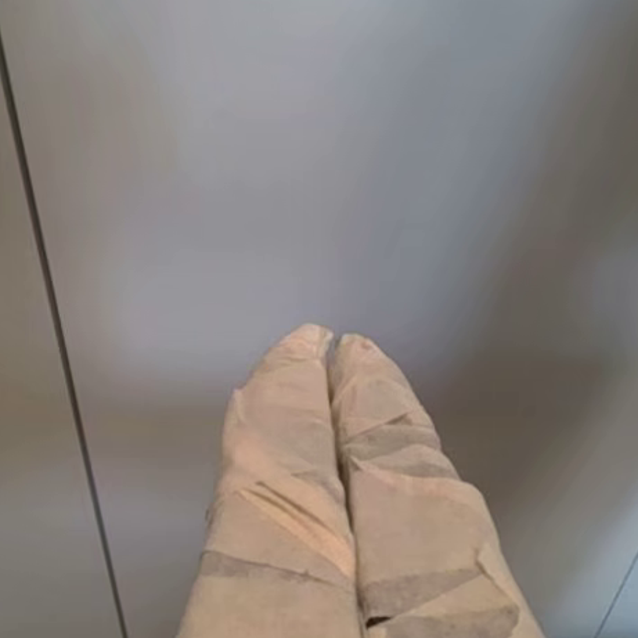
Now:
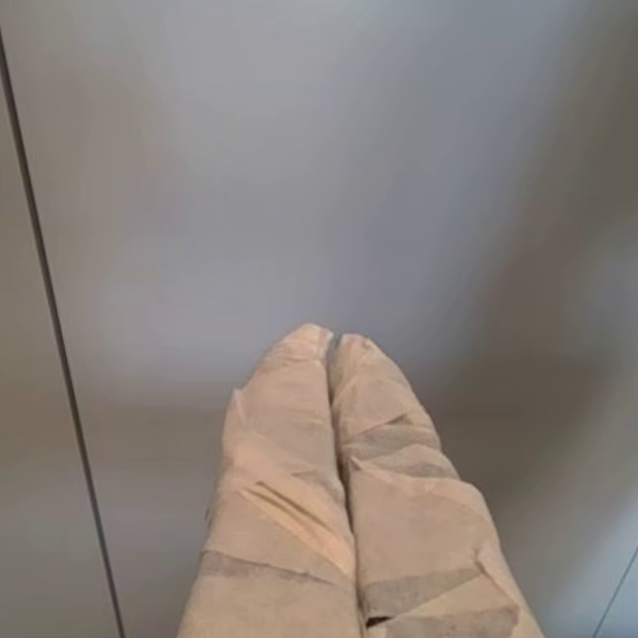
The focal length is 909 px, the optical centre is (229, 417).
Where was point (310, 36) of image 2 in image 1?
[311, 35]
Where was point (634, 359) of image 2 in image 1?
[637, 358]
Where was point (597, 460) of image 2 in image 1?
[600, 459]
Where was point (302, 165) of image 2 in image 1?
[303, 164]
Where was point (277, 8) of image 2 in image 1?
[277, 7]
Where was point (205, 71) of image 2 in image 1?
[205, 70]
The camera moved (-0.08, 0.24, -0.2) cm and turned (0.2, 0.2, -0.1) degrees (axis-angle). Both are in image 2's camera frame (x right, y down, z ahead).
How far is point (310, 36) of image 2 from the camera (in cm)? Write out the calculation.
In image 1: (311, 35)
Lens distortion: small
Corrected for the turn = (311, 35) rotated by (-0.2, -0.2, 0.1) degrees = (308, 39)
Shift in y = 39 - 36 = 3 px, too small to triangulate
Estimated depth ≈ 44.8 cm
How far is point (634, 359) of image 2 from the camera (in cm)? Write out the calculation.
In image 1: (637, 358)
Lens distortion: small
Corrected for the turn = (637, 358) rotated by (-0.2, -0.2, 0.1) degrees = (633, 362)
Shift in y = 362 - 359 = 3 px, too small to triangulate
Estimated depth ≈ 62.2 cm
